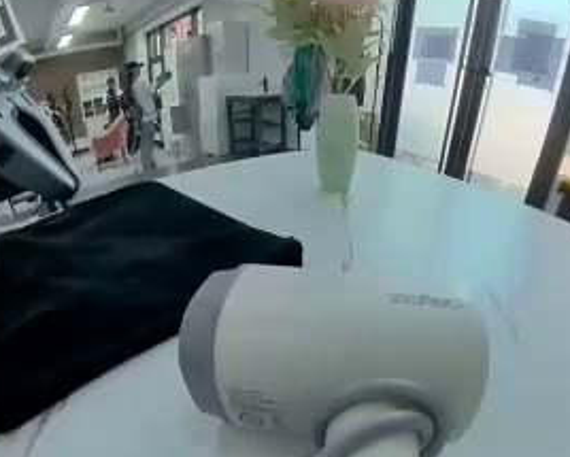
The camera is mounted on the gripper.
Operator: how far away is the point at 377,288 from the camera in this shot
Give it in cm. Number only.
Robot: 11.7
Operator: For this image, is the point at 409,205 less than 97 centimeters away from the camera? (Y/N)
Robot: Y.
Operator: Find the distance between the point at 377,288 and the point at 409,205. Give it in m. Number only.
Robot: 0.334
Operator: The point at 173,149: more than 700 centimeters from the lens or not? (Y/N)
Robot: N.
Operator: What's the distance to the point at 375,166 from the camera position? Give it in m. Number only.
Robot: 0.610
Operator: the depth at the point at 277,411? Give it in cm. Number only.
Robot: 10.8
